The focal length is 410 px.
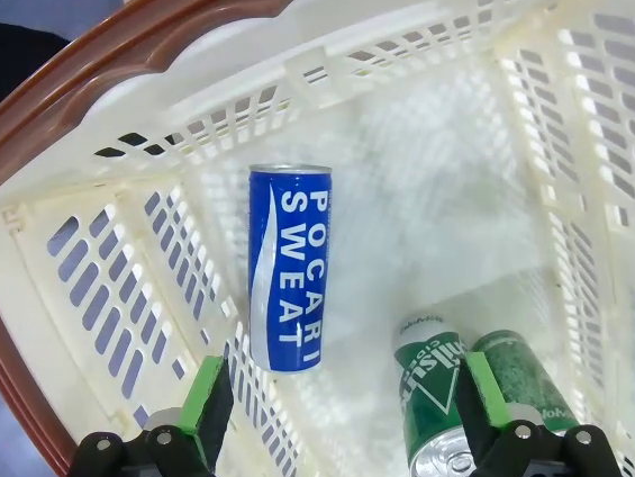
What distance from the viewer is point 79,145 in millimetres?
101

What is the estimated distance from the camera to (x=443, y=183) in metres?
0.265

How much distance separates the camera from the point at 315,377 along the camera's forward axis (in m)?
0.309

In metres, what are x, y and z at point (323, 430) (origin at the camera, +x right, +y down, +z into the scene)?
(0.005, 0.162, 0.320)

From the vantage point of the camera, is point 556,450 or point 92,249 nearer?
point 556,450

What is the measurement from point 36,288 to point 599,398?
33.8cm

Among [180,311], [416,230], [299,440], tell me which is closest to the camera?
[180,311]

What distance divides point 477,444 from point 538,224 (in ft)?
0.686

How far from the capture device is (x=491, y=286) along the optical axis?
278mm

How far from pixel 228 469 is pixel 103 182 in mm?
164

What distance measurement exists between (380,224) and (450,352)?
99mm

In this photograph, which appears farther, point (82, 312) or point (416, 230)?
point (416, 230)

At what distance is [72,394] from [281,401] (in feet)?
0.685

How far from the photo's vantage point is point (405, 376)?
0.753ft

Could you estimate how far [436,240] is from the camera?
275mm

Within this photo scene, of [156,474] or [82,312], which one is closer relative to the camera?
[156,474]

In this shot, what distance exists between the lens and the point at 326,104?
247 mm

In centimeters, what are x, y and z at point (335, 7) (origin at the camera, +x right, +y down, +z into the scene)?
(0.4, -5.1, 8.1)

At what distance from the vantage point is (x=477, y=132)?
0.254m

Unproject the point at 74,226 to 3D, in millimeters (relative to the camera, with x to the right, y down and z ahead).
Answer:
(-106, -6, 156)

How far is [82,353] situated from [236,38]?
126 mm

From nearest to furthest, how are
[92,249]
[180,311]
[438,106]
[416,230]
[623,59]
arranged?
[623,59] < [92,249] < [180,311] < [438,106] < [416,230]

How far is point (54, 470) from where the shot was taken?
4.11 inches
